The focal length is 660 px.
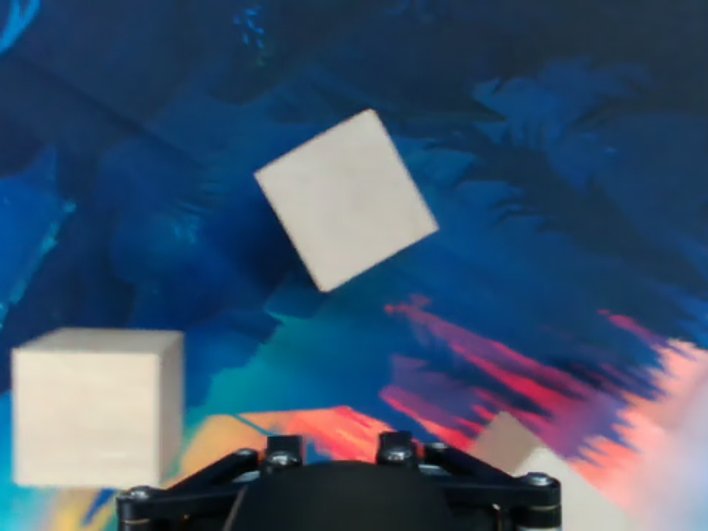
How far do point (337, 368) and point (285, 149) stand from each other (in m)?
0.117

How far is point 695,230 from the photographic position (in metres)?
0.361

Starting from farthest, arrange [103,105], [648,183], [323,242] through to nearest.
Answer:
[648,183]
[103,105]
[323,242]

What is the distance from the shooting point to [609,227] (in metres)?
0.358

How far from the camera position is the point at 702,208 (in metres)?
0.361

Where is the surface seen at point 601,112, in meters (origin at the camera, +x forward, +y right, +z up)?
(0.355, 0.130, 0.080)

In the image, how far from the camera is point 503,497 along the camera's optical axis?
136 millimetres

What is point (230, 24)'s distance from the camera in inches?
13.38

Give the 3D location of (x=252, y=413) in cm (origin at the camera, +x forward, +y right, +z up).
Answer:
(35.1, -5.4, -7.9)

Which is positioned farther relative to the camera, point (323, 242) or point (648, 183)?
point (648, 183)

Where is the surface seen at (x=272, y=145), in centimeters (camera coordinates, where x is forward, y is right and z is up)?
(34.4, -4.2, 6.2)

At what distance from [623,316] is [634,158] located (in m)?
0.084

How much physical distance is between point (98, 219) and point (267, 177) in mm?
108

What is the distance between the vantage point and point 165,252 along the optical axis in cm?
34.2

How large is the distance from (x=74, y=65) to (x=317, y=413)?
21.7 centimetres

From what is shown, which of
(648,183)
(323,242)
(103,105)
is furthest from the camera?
(648,183)

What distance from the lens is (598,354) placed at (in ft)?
1.183

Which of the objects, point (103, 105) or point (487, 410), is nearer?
point (103, 105)

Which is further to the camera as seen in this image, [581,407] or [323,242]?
[581,407]

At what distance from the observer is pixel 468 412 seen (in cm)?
35.8

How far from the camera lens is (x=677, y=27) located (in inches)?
14.00

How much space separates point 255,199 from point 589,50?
19.1cm

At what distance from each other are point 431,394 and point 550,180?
0.426 feet
